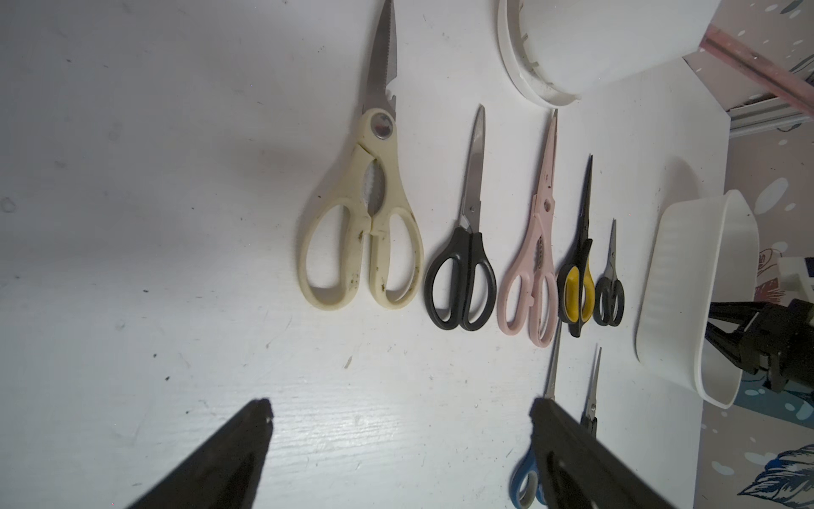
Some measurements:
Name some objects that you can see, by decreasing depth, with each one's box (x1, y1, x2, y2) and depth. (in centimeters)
- white round container: [636, 190, 759, 408], 32.9 cm
- black handled scissors: [594, 219, 625, 327], 32.8 cm
- black handled scissors: [580, 347, 602, 438], 31.7 cm
- black and yellow scissors: [558, 155, 596, 337], 29.0 cm
- blue handled scissors: [510, 319, 562, 509], 27.4 cm
- pink scissors: [497, 110, 559, 347], 27.1 cm
- black handled scissors: [424, 106, 497, 331], 22.0 cm
- white round container: [498, 0, 719, 107], 21.4 cm
- cream handled scissors: [298, 0, 424, 310], 18.0 cm

